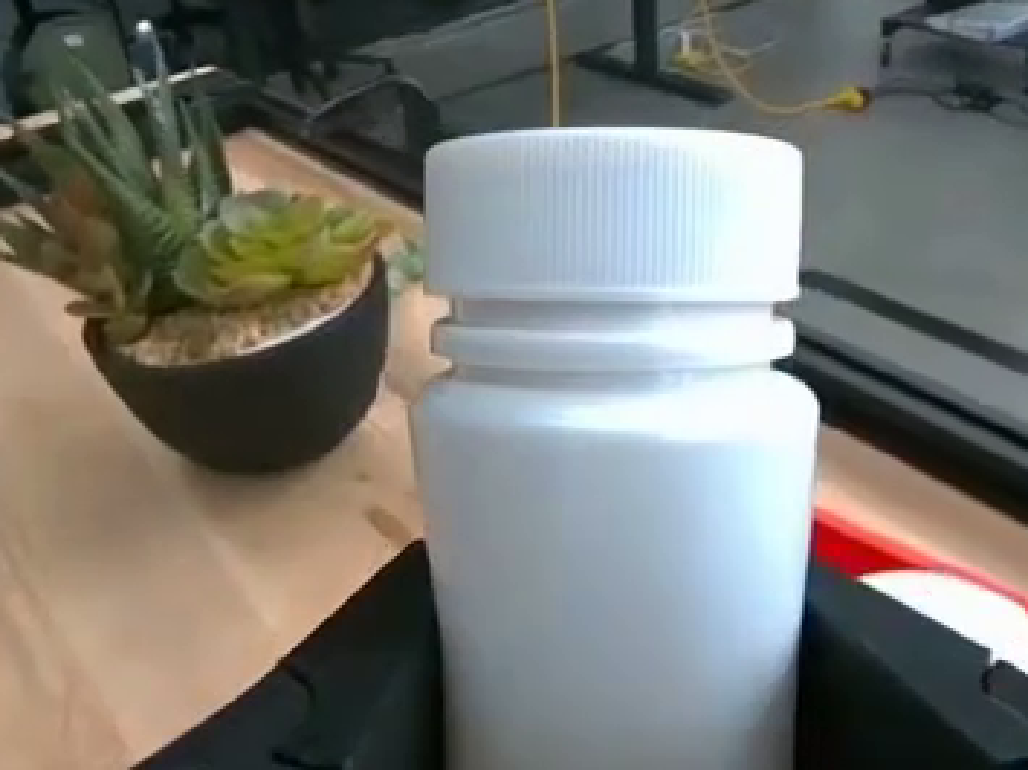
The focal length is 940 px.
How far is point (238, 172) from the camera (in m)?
0.57
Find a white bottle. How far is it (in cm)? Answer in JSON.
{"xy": [615, 432], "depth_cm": 7.2}
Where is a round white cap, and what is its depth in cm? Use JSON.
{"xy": [583, 212], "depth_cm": 7.2}
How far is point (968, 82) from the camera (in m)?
2.87
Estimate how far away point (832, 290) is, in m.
2.05
